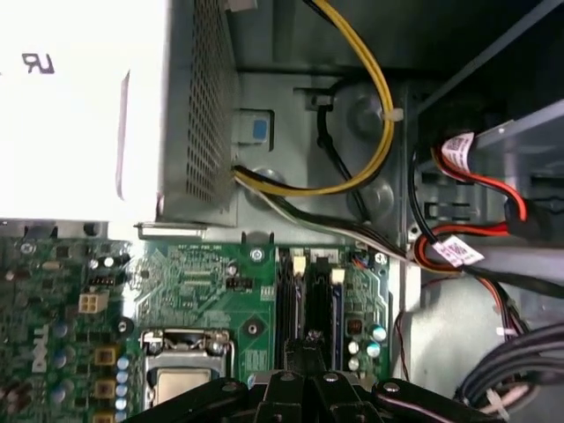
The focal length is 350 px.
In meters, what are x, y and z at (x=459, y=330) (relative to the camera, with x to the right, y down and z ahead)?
(0.115, 0.073, 0.223)

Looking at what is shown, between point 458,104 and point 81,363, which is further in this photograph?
point 81,363

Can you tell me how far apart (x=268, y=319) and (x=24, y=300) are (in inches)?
5.57

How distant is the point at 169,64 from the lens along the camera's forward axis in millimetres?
66

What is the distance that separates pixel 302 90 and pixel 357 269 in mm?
117

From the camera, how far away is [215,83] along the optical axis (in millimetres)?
122

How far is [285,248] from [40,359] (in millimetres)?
154

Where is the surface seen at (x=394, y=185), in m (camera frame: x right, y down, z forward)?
(0.071, -0.019, 0.220)

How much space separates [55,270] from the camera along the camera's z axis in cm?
20.1

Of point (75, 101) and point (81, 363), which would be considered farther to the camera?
point (81, 363)

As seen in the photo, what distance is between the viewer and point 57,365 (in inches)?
7.73

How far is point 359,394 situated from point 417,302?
4.91 inches

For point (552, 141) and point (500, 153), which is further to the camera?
point (500, 153)

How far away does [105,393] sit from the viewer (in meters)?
0.19

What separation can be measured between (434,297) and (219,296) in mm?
135

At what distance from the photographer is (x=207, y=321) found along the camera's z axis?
0.20m

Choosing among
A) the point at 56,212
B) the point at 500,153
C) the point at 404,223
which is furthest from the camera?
the point at 404,223

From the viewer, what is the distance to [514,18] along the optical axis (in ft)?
0.49

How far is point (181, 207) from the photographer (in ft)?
0.26

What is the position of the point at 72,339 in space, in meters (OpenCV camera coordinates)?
(-0.120, 0.071, 0.199)

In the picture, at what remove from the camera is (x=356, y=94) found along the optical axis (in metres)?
0.22

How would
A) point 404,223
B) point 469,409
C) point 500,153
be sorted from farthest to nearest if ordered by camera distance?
point 404,223 > point 500,153 > point 469,409

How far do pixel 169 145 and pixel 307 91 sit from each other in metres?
0.17
